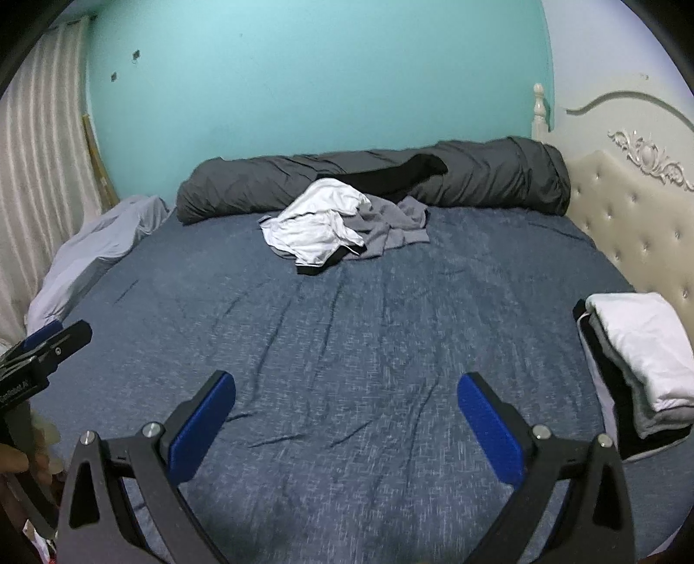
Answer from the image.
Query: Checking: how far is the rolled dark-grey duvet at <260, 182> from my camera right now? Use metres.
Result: 0.981m
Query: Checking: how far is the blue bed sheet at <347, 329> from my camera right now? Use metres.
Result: 0.527m
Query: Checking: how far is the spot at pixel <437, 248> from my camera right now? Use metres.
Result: 0.721m
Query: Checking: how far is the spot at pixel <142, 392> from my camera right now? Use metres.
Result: 0.420m
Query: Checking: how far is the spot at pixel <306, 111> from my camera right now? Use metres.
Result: 1.005m
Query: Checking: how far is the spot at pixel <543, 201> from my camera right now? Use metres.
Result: 0.738m
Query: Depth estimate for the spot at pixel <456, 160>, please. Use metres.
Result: 0.867m
